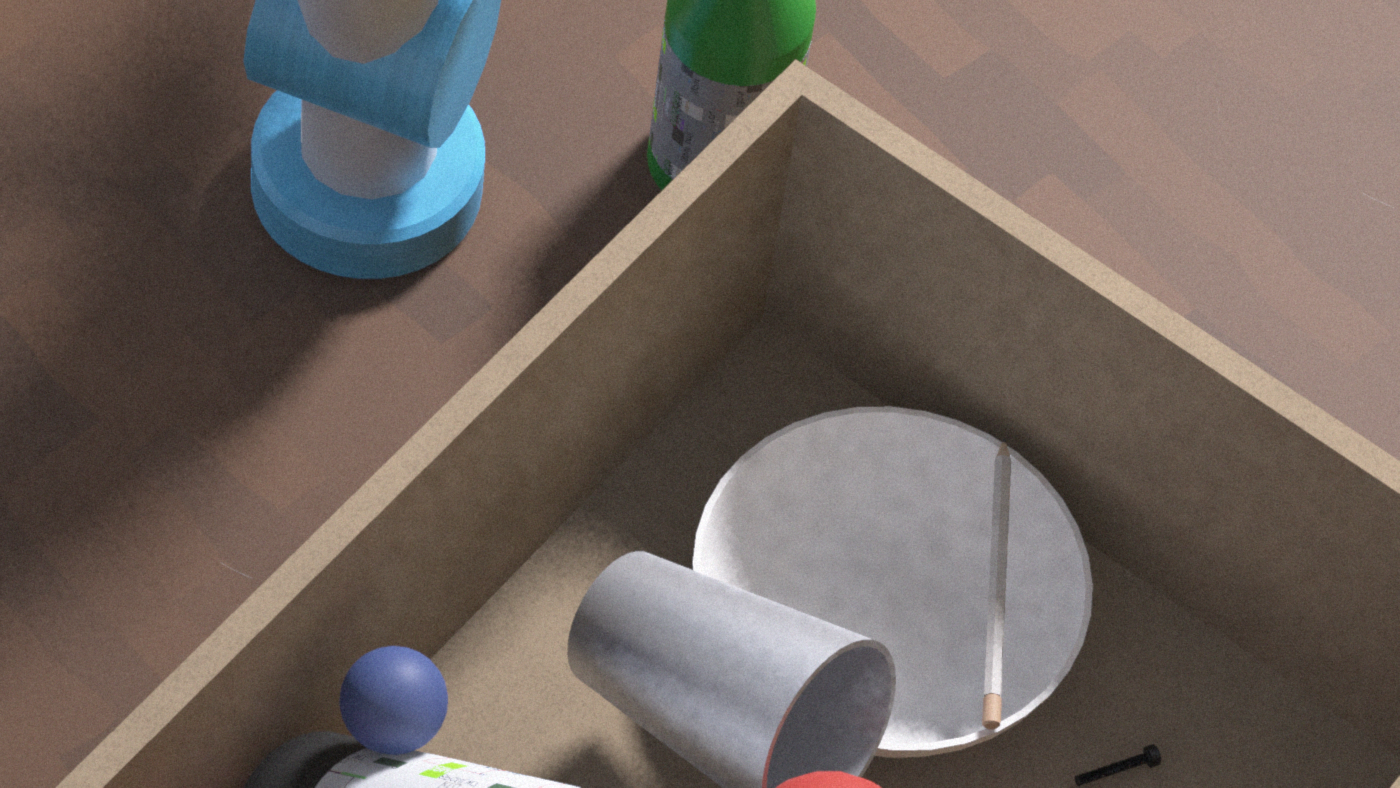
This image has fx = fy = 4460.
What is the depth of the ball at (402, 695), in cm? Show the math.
Real size ~ 4.2 cm
Edges: (345, 724), (441, 676)
Size in pixels = sqrt((441 - 345)**2 + (724 - 676)**2) = 107 px
Distance from the camera = focal length * real size / size in pixels = 4460 * 4.2 / 107 = 175.1 cm
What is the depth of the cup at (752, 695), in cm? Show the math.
Real size ~ 13.5 cm
Edges: (571, 626), (878, 744)
Size in pixels = sqrt((878 - 571)**2 + (744 - 626)**2) = 329 px
Distance from the camera = focal length * real size / size in pixels = 4460 * 13.5 / 329 = 183.0 cm
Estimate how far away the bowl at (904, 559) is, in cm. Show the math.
Real size ~ 16.6 cm
Edges: (779, 431), (1042, 701)
Size in pixels = sqrt((1042 - 779)**2 + (701 - 431)**2) = 377 px
Distance from the camera = focal length * real size / size in pixels = 4460 * 16.6 / 377 = 196.4 cm
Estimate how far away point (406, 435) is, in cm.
196.8
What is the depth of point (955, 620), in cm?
193.2
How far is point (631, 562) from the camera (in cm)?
183.0
